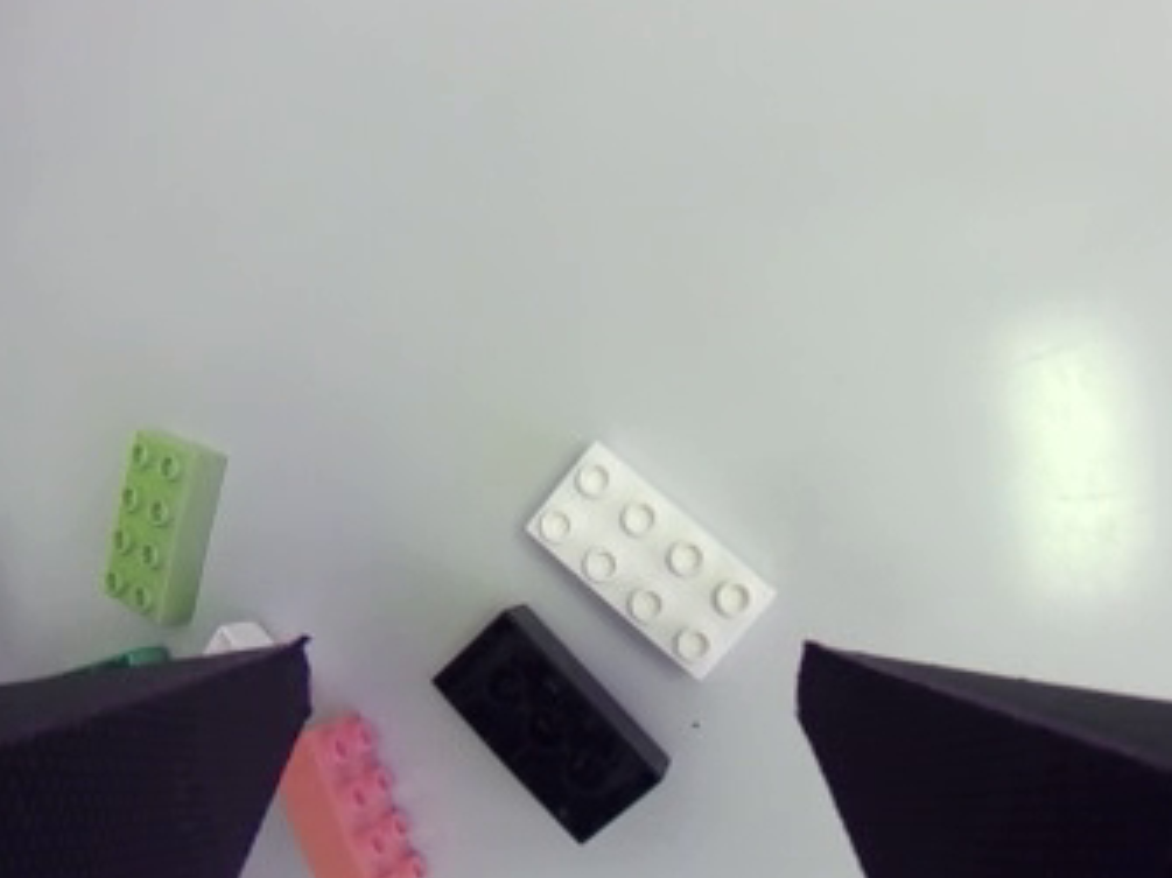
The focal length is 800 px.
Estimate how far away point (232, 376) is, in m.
0.27
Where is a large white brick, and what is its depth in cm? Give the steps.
Pixel: (652, 554)
Endpoints: (558, 486), (739, 639)
Size in pixels = √((739 - 558)² + (639 - 486)²) = 237 px
True size ≈ 6.3 cm
Depth = focal length × true size / size in pixels = 800 × 6.3 / 237 = 21.3 cm
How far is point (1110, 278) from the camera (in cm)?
19.4
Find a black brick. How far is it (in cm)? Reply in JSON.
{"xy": [568, 722], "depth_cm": 20.7}
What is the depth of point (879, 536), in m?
0.21
